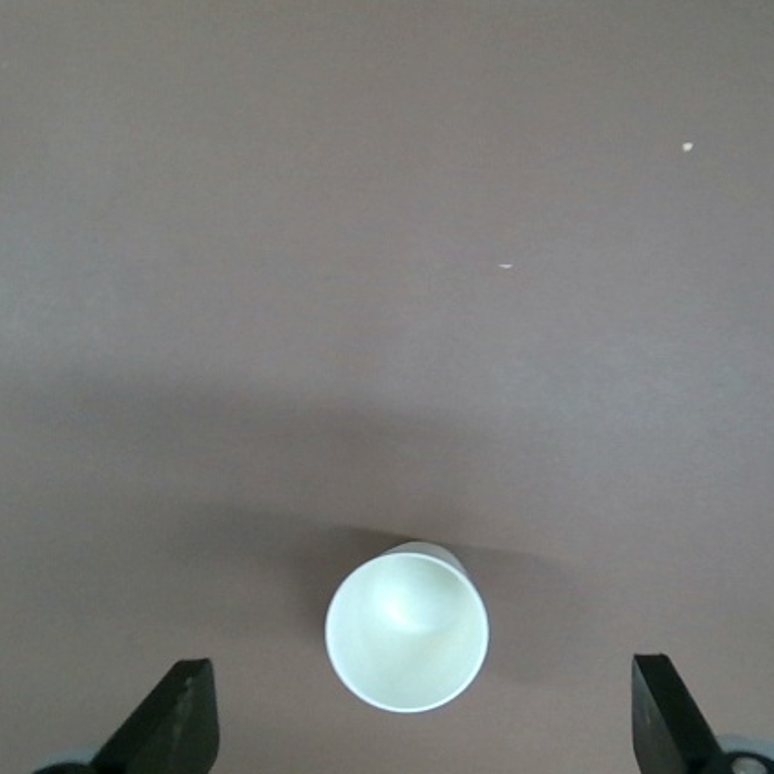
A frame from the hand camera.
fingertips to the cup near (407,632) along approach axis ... 23.2 cm.
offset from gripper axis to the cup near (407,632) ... Left 2.2 cm and down 9.5 cm.
